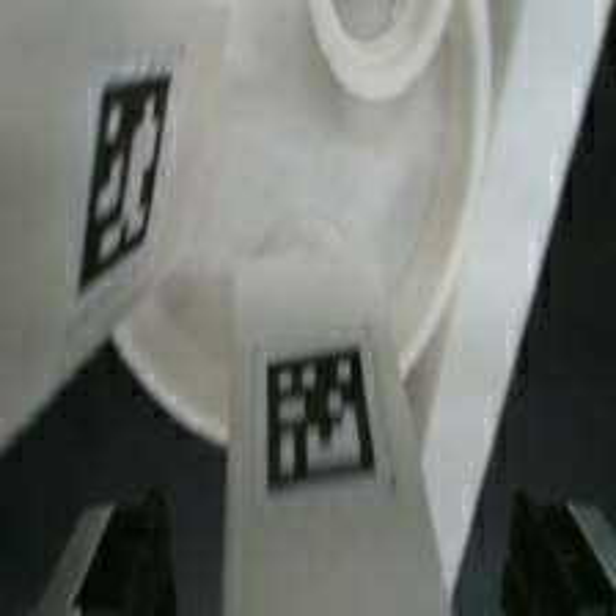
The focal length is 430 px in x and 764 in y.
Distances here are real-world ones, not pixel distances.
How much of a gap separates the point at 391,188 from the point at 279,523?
0.244 ft

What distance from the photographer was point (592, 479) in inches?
6.83

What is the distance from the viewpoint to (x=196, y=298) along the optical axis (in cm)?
13.0

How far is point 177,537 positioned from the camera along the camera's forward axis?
0.556 ft

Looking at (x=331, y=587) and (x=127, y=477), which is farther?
(x=127, y=477)

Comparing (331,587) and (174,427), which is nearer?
(331,587)

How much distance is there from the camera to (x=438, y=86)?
0.398 ft

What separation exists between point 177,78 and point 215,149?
41 mm

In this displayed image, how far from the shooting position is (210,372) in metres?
0.127

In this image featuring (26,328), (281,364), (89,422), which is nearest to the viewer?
(26,328)

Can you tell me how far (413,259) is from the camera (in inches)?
5.26

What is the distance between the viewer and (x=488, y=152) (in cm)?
10.7

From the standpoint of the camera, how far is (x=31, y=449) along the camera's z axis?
156mm

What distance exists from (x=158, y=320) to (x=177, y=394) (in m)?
0.013

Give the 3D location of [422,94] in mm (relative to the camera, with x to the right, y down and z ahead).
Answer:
(31, -33, 122)

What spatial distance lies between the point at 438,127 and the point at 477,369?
0.040m

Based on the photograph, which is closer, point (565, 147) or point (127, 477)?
point (565, 147)

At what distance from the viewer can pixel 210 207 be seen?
0.418 feet

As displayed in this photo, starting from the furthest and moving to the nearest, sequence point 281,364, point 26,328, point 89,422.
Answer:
point 89,422 → point 281,364 → point 26,328

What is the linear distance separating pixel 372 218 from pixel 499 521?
0.096m

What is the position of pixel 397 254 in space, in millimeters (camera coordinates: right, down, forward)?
(26, -9, 135)

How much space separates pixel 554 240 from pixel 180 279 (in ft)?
0.396

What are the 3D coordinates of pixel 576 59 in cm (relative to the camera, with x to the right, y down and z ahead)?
(6.1, -3.2, 10.0)
